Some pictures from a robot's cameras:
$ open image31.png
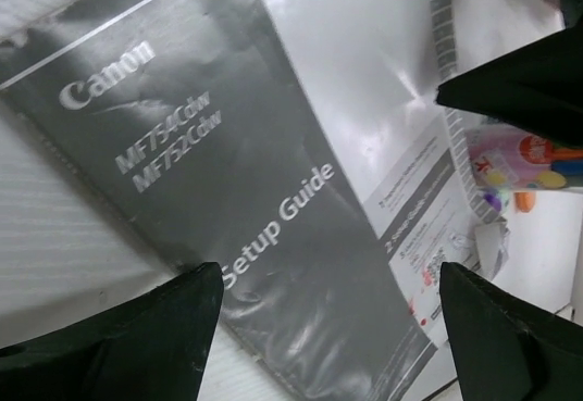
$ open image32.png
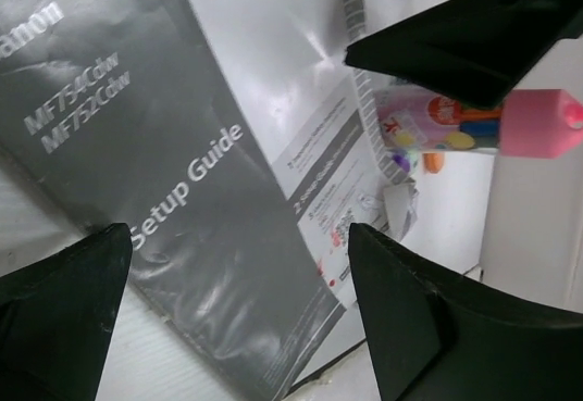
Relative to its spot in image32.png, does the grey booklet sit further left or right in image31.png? right
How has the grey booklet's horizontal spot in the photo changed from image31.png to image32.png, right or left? left
